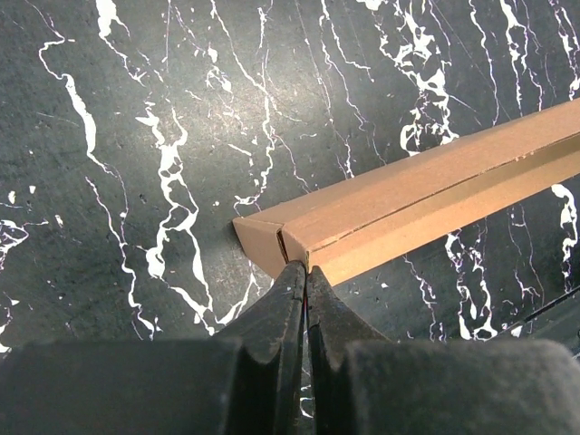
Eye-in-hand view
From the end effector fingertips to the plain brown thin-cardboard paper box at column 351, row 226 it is 0.9 inches.
